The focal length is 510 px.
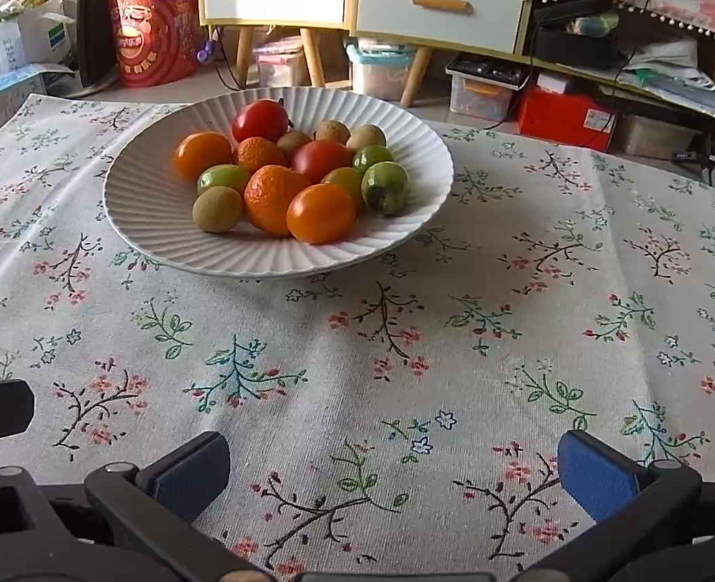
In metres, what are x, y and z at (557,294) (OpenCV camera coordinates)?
(0.110, 0.001, 0.266)

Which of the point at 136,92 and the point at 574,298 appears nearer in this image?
the point at 574,298

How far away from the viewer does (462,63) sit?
42.13 inches

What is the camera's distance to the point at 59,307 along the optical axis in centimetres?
25.7

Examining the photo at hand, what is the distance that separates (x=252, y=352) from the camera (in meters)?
0.24

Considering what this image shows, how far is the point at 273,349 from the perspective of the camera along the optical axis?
9.38 inches

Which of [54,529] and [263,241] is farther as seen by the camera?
[263,241]

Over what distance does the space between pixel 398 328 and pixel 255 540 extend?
0.398 ft

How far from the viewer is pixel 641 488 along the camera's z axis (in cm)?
8.2

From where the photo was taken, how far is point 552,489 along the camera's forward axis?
0.18m

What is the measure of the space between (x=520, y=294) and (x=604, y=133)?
99.5 cm

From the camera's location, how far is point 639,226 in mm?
318

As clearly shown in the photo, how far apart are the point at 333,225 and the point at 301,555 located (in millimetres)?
154

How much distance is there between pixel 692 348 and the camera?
0.24m

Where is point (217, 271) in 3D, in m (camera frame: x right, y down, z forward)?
(-0.061, -0.009, 0.217)

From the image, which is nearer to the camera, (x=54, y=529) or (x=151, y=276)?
(x=54, y=529)

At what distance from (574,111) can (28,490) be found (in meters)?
1.20
